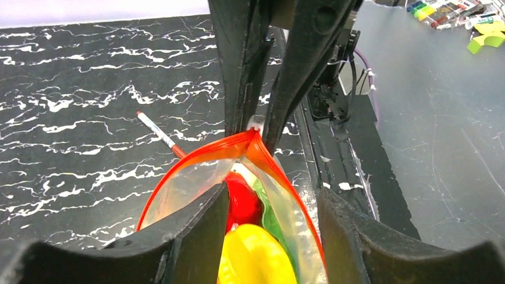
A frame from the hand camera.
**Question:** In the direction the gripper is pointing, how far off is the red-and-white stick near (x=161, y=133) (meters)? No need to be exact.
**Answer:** 0.25m

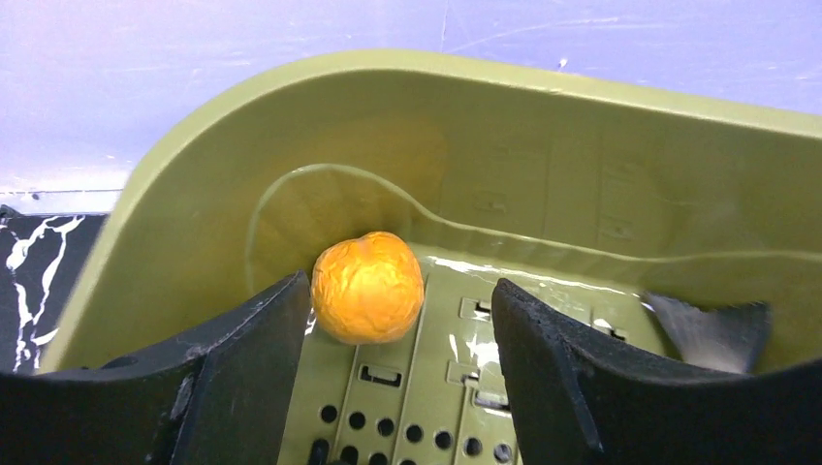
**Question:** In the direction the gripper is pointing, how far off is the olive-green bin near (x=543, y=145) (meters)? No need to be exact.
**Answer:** 0.03m

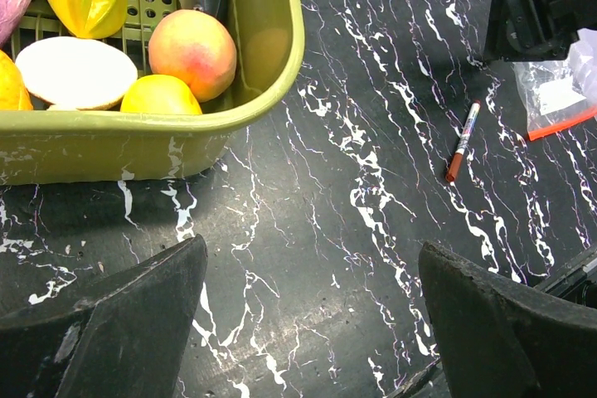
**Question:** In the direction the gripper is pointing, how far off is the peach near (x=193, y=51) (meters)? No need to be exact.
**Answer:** 0.18m

